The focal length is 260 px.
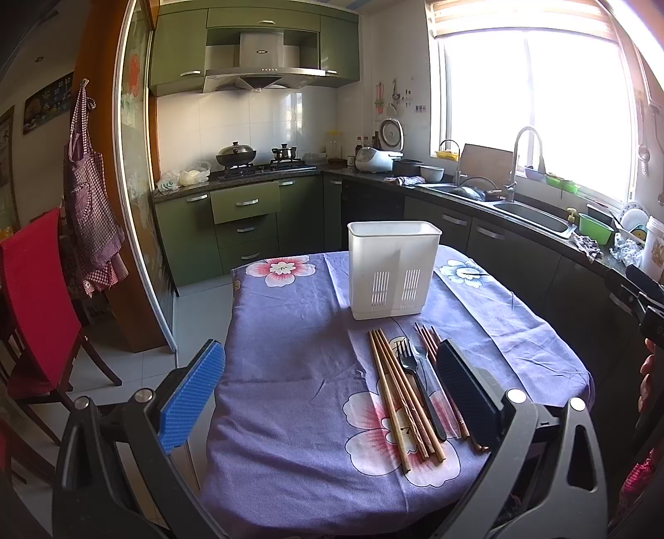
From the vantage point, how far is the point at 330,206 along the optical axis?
1.921 m

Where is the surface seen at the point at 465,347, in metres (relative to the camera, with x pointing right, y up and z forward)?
(0.221, -0.124, 0.362)

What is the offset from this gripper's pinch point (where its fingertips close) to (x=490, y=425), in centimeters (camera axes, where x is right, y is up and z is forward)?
(5.0, -1.3, -7.4)

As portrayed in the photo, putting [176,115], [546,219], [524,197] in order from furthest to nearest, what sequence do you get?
[176,115] → [524,197] → [546,219]

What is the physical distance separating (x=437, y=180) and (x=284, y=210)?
1109mm

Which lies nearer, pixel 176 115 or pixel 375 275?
pixel 375 275

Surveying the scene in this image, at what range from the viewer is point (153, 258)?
1.291 m

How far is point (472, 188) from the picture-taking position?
1200mm

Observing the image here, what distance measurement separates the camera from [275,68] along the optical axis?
142.4 centimetres

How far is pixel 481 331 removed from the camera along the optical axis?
0.390m

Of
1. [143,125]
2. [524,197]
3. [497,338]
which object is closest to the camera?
[497,338]

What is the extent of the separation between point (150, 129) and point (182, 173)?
567 millimetres

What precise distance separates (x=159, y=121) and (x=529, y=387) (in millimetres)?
2573

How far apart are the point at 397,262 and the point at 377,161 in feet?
4.611

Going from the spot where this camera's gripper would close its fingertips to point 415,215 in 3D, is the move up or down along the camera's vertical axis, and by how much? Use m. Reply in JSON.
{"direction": "up", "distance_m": 0.310}

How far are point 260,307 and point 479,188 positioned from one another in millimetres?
1353

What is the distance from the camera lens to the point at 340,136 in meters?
2.311

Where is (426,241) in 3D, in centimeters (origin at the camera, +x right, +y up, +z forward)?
(14.8, 4.6, 37.0)

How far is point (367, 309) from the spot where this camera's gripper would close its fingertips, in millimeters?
305

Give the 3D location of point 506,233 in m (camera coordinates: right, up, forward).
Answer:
(0.652, 0.140, 0.773)

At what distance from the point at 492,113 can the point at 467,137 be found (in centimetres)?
28.0

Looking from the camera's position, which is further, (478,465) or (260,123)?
(260,123)

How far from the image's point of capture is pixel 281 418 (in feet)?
0.886

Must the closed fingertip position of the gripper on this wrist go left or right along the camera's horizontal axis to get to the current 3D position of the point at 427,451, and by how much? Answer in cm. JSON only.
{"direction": "right", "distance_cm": 11.0}

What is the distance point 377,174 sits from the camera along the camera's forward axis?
5.217ft

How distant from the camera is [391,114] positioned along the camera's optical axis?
1.763 metres

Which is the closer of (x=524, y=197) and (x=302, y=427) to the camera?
(x=302, y=427)
